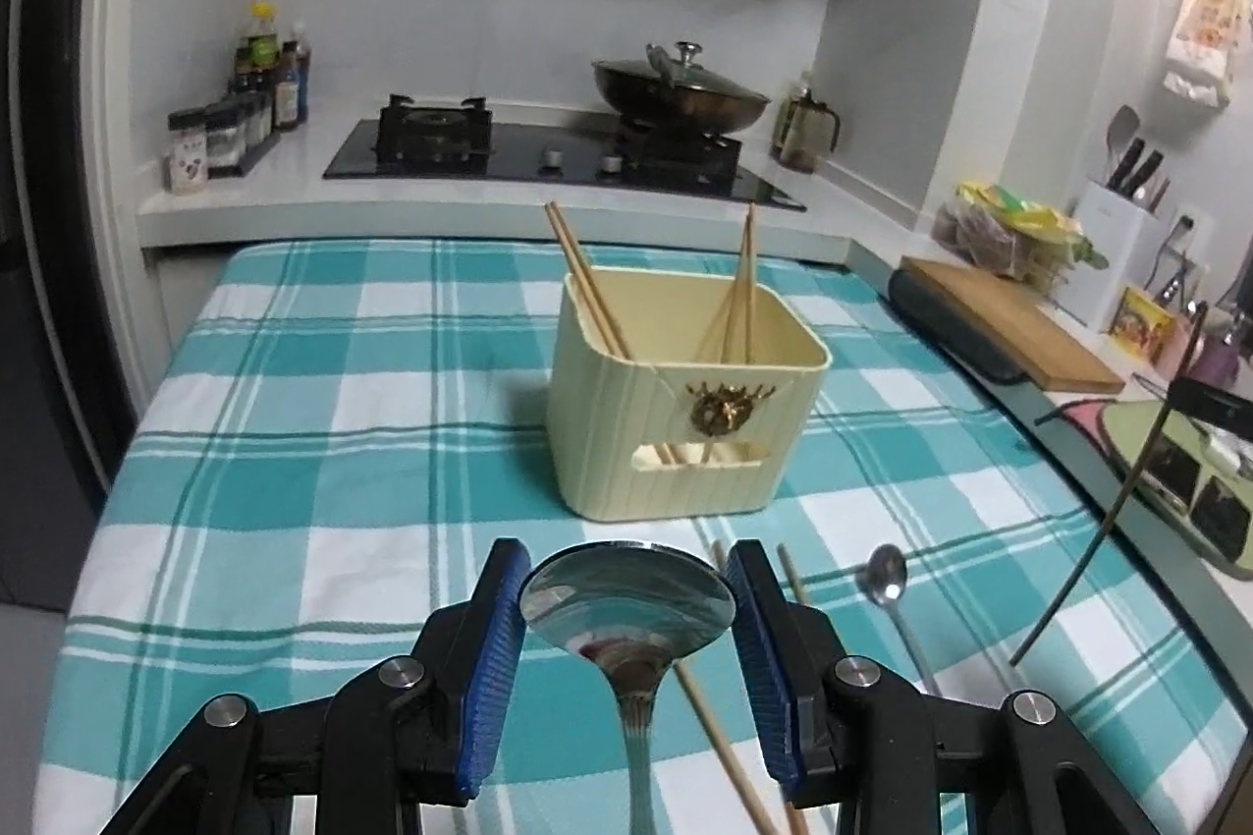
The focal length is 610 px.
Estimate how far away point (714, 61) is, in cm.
119.9
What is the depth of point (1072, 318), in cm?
85.1
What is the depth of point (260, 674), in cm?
24.7
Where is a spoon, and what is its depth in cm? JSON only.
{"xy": [883, 578], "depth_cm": 36.7}
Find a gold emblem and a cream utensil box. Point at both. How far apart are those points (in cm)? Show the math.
Gold emblem: pixel (725, 410), depth ≈ 35.2 cm
Cream utensil box: pixel (676, 431), depth ≈ 35.7 cm
Difference in the image plane ≈ 3.1 cm
Depth difference = 35.7 - 35.2 = 0.5 cm
Straight-line distance = sqrt(difference in the image plane^2 + depth difference^2) = sqrt(3.1^2 + 0.5^2) = 3.1 cm
